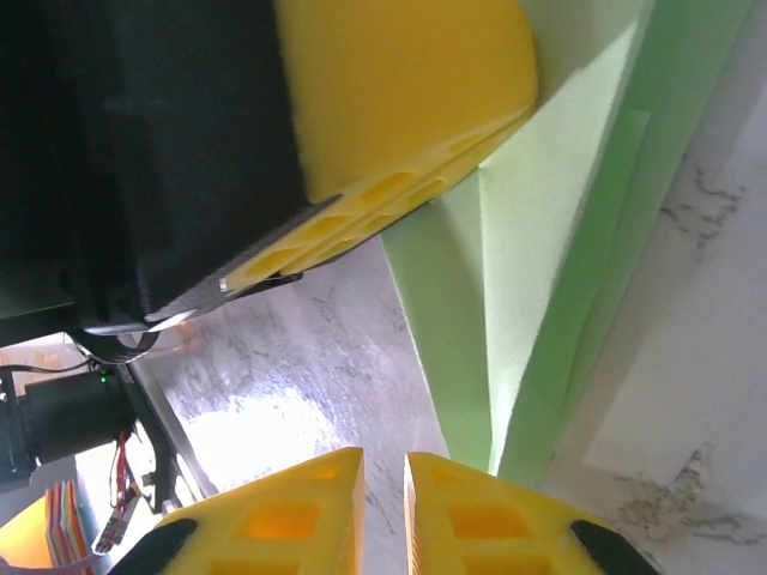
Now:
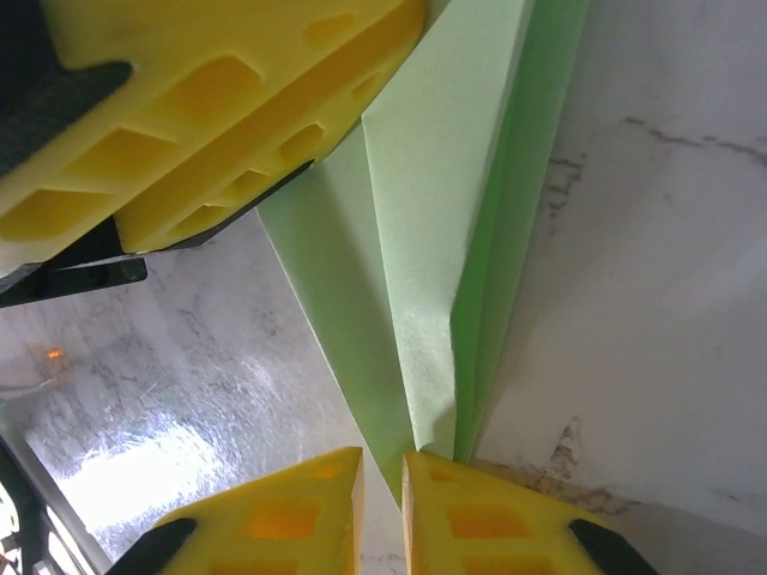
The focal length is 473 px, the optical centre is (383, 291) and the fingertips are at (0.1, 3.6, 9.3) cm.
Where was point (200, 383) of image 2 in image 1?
[327, 366]
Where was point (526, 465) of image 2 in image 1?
[648, 482]
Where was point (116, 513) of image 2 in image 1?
[237, 468]
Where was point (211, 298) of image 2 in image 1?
[345, 291]
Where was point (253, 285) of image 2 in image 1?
[387, 283]
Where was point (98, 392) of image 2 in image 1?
[232, 362]
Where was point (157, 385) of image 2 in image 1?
[286, 362]
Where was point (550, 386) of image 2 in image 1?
[682, 408]
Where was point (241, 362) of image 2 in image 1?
[368, 350]
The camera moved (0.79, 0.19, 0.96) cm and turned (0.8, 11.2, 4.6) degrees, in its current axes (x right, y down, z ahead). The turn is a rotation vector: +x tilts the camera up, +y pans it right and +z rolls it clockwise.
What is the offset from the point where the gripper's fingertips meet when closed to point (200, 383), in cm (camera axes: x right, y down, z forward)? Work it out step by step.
Same point in image 1: (327, 366)
Lens distortion: small
With the camera's turn undone = (327, 366) rotated by (-0.8, -11.2, -4.6) degrees = (236, 384)
Parallax in x = 236 - 200 = 36 px
Pixels from centre = 236 - 383 = -147 px
Depth = (focal length * move right - pixels from centre * move ahead) / parallax = (473 * 0.79 - (-147) * 0.96) / 36 = (373.67 - (-141.12)) / 36 = 514.79 / 36 = 14.3 cm
Right of the camera = (x - centre x) * depth / focal length = (200 - 383) * 14.3 / 473 = -5.5 cm
Down from the camera = (y - centre y) * depth / focal length = (383 - 291) * 14.3 / 473 = 2.8 cm
Offset = (right, down, depth) - fingertips = (-5.5, 2.8, 14.3) - (0.1, 3.6, 9.3) = (-5.6, -0.8, 5.0) cm
Between the fingers? no
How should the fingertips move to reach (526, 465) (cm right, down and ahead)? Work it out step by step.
Same point in image 1: (648, 482)
Lens distortion: small
With the camera's turn undone = (648, 482) rotated by (-0.8, -11.2, -4.6) degrees = (551, 456)
Parallax in x = 551 - 526 = 25 px
Pixels from centre = 551 - 383 = 168 px
Depth = (focal length * move right - pixels from centre * move ahead) / parallax = (473 * 0.79 - 168 * 0.96) / 25 = (373.67 - 161.28) / 25 = 212.39 / 25 = 8.5 cm
Right of the camera = (x - centre x) * depth / focal length = (526 - 383) * 8.5 / 473 = 2.6 cm
Down from the camera = (y - centre y) * depth / focal length = (465 - 291) * 8.5 / 473 = 3.1 cm
Offset = (right, down, depth) - fingertips = (2.6, 3.1, 8.5) - (0.1, 3.6, 9.3) = (2.5, -0.5, -0.8) cm
Between the fingers? maybe
